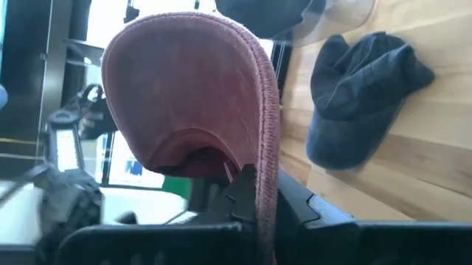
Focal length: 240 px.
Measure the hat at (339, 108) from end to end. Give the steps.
Actual span: about 19.7 cm
Endpoints: (306, 149), (398, 38)
Apparent span = sqrt((398 - 306)^2 + (149 - 38)^2) = 144 px
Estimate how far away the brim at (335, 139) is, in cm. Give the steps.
Actual span: about 11.6 cm
Endpoints: (306, 143), (386, 134)
Apparent span = sqrt((386 - 306)^2 + (143 - 134)^2) = 81 px
Depth = focal length * actual span / apparent span = 240 * 11.6 / 81 = 34.4 cm
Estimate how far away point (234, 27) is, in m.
0.092
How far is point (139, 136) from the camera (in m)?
0.160
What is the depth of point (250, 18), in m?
0.476
